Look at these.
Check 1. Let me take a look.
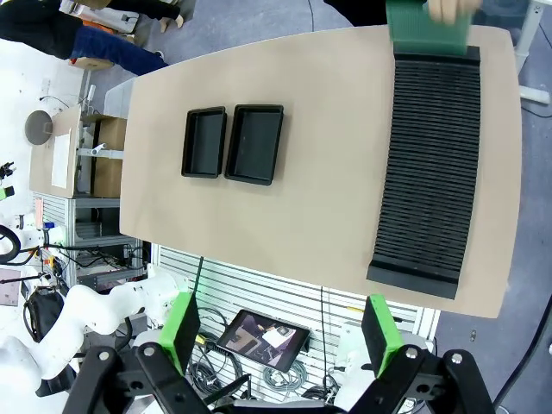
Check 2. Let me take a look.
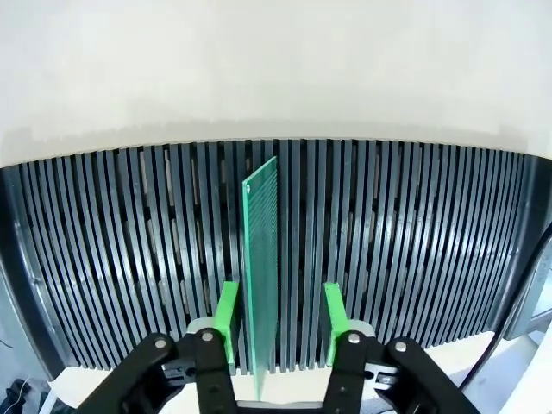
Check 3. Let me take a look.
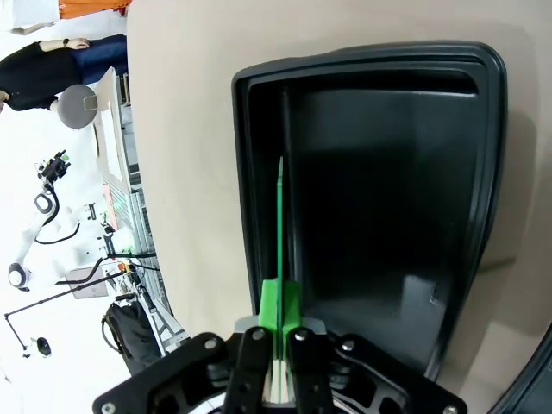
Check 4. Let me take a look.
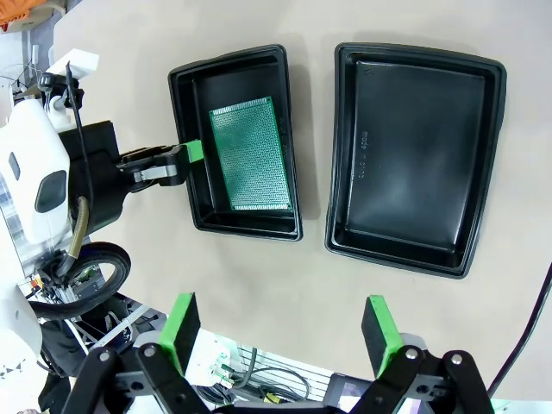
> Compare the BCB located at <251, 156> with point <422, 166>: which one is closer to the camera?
point <422, 166>
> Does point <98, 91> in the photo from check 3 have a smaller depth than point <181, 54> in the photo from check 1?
yes
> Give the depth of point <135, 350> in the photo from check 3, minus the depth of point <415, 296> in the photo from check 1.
36.7 inches
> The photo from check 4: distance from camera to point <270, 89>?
11.5 inches
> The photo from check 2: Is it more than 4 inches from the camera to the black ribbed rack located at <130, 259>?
yes
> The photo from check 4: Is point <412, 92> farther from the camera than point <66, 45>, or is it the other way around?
point <66, 45>
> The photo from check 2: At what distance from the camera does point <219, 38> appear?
6.8 inches
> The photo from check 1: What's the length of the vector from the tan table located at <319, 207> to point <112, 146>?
68.5 inches
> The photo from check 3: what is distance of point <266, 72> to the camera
5.6 inches
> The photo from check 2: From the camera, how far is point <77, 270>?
7.4 inches
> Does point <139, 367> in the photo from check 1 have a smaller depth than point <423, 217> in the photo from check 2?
yes
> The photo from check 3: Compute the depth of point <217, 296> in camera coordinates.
14.0 inches
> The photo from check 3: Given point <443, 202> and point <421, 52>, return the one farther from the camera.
point <443, 202>
